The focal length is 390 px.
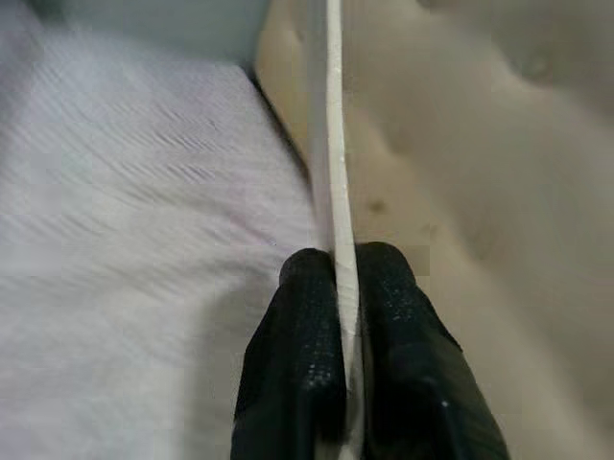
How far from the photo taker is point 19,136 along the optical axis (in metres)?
0.429

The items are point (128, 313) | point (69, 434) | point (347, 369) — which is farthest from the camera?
point (128, 313)

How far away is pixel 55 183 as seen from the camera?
16.12 inches

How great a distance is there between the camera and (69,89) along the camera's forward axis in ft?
1.699

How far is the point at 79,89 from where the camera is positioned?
0.527 metres

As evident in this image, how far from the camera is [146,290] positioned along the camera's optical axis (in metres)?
0.376

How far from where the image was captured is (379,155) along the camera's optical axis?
499 mm

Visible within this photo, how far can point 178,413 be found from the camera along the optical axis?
1.032 feet

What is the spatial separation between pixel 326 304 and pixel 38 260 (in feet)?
1.230

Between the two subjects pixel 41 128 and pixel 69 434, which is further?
pixel 41 128

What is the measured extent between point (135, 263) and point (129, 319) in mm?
66

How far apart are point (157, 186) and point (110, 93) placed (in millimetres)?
191

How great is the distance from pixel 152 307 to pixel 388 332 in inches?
13.85

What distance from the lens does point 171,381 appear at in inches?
12.94

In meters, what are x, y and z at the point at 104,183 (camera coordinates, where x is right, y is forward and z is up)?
(-0.237, 0.441, 0.054)

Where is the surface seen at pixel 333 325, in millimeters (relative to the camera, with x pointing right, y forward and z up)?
(4, 63, -16)

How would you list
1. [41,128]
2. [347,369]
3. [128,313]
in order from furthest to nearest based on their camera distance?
[41,128] → [128,313] → [347,369]

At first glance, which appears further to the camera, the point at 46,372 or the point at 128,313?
the point at 128,313

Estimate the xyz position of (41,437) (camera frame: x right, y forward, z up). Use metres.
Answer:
(-0.185, 0.264, -0.143)

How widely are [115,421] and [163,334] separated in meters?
0.081

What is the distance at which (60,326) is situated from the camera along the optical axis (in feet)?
1.042

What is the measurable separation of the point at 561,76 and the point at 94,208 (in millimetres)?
473

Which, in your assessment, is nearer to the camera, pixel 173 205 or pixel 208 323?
pixel 208 323
